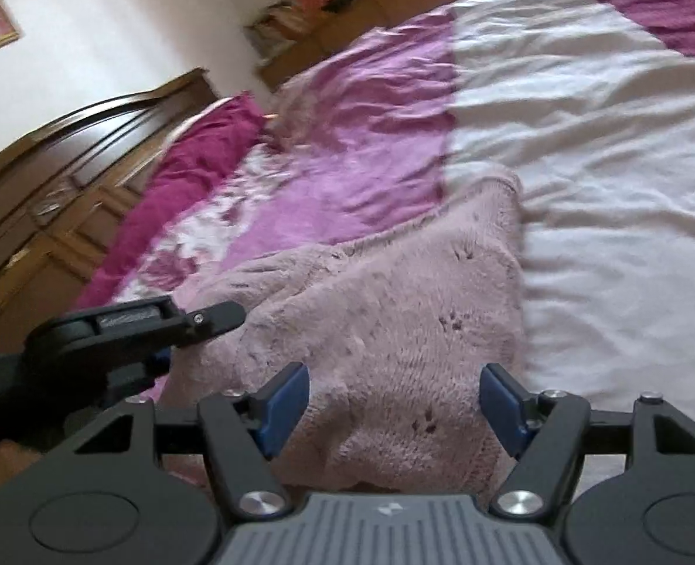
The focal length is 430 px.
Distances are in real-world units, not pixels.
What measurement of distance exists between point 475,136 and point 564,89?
0.113 m

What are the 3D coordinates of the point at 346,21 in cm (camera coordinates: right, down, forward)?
(-3.4, -137.7, 203.2)

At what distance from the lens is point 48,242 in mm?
1049

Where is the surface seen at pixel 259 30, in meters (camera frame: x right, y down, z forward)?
(-0.582, -1.557, 2.370)

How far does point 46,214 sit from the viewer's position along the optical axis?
112.1cm

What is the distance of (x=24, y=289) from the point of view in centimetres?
93.7

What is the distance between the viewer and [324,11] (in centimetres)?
204.3

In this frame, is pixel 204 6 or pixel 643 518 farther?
pixel 204 6

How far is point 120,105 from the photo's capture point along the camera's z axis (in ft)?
4.752

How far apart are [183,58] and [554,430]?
2320mm

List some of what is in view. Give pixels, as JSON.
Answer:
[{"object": "pink garment", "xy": [393, 301]}]

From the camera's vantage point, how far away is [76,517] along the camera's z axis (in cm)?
4.8

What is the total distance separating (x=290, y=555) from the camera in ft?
0.155

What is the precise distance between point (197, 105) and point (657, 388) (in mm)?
2065

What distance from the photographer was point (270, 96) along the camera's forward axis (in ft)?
7.842

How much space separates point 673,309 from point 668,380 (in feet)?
0.133

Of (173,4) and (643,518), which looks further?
(173,4)

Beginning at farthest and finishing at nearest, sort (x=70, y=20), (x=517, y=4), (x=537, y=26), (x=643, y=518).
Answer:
(x=70, y=20), (x=517, y=4), (x=537, y=26), (x=643, y=518)
